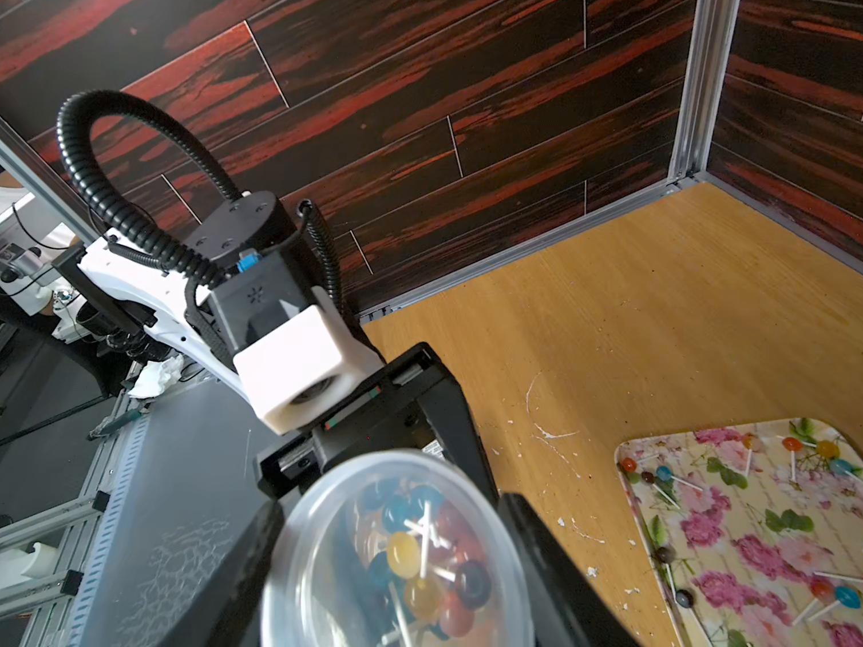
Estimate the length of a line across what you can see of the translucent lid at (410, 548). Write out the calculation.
Actual size ≈ 4.9 cm
Edges: (274, 548), (514, 548)
Apparent size = 514 − 274 = 240 px
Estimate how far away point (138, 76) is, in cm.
52.2
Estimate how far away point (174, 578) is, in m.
0.572
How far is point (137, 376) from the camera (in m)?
0.962
